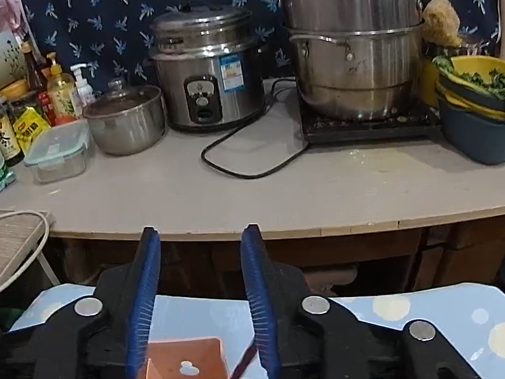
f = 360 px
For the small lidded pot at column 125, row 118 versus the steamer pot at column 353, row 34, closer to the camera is the steamer pot.
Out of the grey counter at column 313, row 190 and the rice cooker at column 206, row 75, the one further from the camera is the rice cooker.
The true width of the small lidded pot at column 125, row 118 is 0.18 m.
